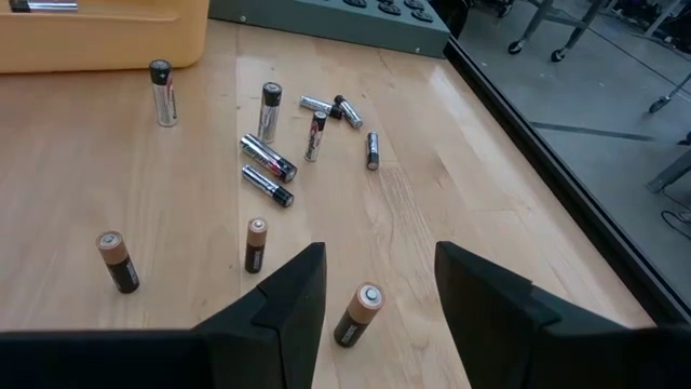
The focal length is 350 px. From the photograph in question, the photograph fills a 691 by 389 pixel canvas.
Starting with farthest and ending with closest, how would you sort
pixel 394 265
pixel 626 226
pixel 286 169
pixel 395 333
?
pixel 626 226 → pixel 286 169 → pixel 394 265 → pixel 395 333

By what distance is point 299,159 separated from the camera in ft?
0.944

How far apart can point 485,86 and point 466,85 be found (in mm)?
32

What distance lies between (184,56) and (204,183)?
0.153 metres

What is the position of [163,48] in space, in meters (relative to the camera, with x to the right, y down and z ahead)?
(-0.162, -0.130, 0.307)

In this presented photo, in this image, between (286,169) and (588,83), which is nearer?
(286,169)

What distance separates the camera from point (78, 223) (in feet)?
0.659

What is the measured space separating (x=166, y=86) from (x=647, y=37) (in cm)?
686.3

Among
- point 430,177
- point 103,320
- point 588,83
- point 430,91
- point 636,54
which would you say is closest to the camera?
point 103,320

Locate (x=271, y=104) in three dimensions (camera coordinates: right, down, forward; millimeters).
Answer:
(-56, -68, 263)

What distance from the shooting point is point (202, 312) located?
0.185 meters

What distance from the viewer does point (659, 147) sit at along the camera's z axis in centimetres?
263.1

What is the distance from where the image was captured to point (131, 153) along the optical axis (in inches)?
9.68

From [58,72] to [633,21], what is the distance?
6.828 metres

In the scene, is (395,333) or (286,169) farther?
(286,169)

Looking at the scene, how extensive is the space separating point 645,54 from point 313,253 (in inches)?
241.16

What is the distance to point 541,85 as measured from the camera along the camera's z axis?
9.405 feet

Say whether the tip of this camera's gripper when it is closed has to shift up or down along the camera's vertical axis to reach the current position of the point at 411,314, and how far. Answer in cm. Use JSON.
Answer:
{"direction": "down", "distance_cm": 5.5}

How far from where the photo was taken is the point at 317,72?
39.3 cm

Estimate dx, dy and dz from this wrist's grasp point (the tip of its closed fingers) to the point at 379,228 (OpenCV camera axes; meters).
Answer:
(0.013, 0.005, 0.149)

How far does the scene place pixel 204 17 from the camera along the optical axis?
12.26 inches

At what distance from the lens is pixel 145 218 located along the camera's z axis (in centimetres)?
21.4

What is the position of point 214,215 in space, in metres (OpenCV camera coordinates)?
(-0.086, 0.013, 0.229)

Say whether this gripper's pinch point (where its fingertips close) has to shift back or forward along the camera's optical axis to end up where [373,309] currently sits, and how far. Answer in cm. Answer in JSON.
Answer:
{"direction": "forward", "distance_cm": 5.1}

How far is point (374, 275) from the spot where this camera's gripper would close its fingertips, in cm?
12.4

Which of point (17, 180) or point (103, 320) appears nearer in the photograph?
point (103, 320)

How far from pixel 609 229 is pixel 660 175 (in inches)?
101.41
